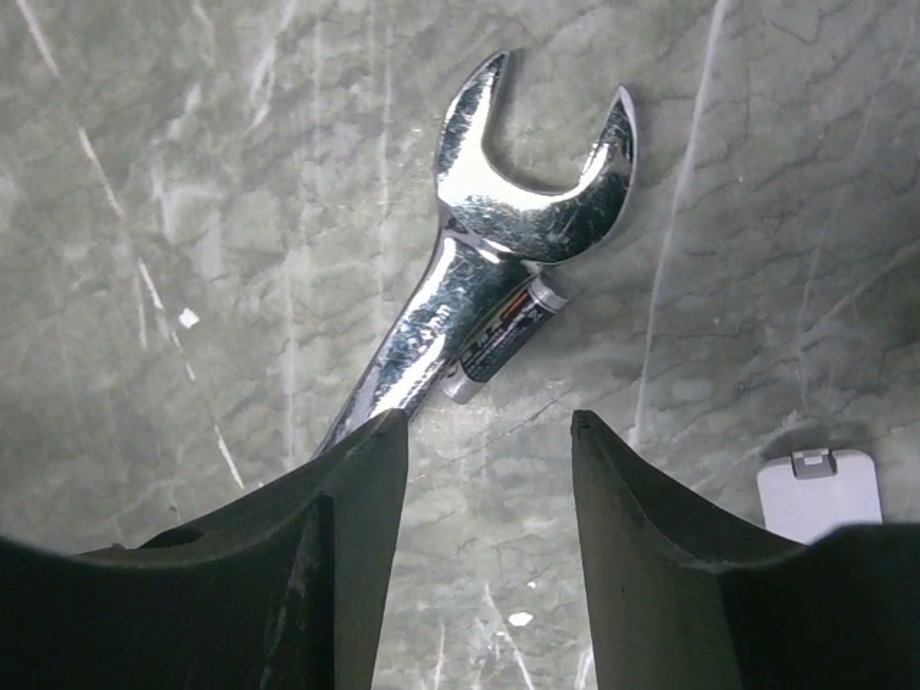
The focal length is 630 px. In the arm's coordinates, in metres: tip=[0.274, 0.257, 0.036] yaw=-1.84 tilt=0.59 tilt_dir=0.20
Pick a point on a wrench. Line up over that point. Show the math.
Wrench: pixel (513, 229)
Where the gripper would land: (517, 379)
Gap right in the picture ~ 0.002 m
Gap up in the picture ~ 0.043 m
Picture right, in the arm's axes = (cos(yaw), sin(yaw)) = (cos(-1.84), sin(-1.84)) = (-0.266, -0.964)
Picture up, in the arm's axes = (-sin(yaw), cos(yaw)) = (0.964, -0.266)
Move = gap right * picture right + gap up * picture up = 0.002 * (-0.266, -0.964) + 0.043 * (0.964, -0.266) = (0.041, -0.013) m
New position = tip + move = (0.274, 0.257) + (0.041, -0.013) = (0.315, 0.244) m
Distance to move = sqrt(0.041**2 + (-0.013)**2) = 0.043 m
Lined up before the move (within 0.02 m)? 0.043 >= 0.02, so no
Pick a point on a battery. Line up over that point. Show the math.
Battery: pixel (538, 301)
Where the gripper would land: (517, 379)
Gap right in the picture ~ 0.009 m
Gap up in the picture ~ 0.025 m
Picture right, in the arm's axes = (cos(yaw), sin(yaw)) = (cos(-1.84), sin(-1.84)) = (-0.266, -0.964)
Picture up, in the arm's axes = (-sin(yaw), cos(yaw)) = (0.964, -0.266)
Move = gap right * picture right + gap up * picture up = 0.009 * (-0.266, -0.964) + 0.025 * (0.964, -0.266) = (0.022, -0.015) m
New position = tip + move = (0.274, 0.257) + (0.022, -0.015) = (0.296, 0.242) m
Distance to move = sqrt(0.022**2 + (-0.015)**2) = 0.027 m
Lined up before the move (within 0.02 m)? 0.027 >= 0.02, so no
